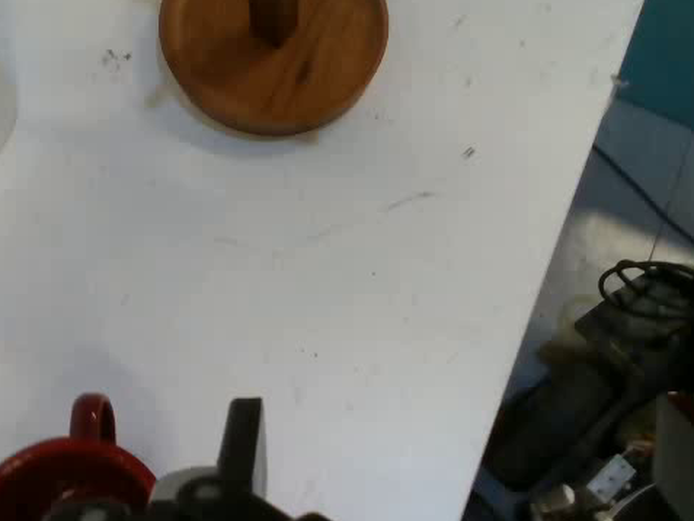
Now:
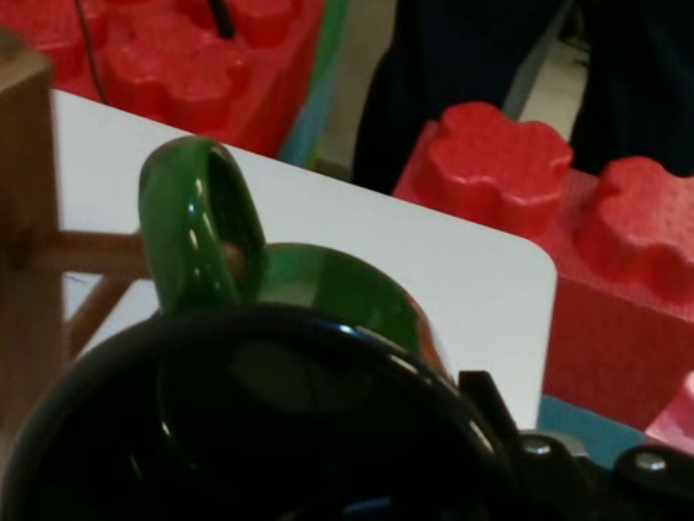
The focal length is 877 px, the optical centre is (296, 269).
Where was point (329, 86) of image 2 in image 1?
out of view
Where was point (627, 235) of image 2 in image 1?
out of view
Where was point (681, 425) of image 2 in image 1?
out of view
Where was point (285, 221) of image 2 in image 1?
out of view
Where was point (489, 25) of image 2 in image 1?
out of view
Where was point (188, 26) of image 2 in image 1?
out of view
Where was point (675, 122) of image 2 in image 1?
out of view
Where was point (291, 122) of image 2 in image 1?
out of view
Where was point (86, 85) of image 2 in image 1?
out of view
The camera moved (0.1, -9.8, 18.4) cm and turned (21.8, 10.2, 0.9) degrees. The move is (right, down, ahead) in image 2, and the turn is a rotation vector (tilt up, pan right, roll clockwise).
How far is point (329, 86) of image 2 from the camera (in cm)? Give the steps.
Match in image 1: out of view, so can't triangulate
Depth: about 115.7 cm
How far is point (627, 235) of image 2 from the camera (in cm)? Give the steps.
Match in image 1: out of view, so can't triangulate
Depth: about 71.4 cm
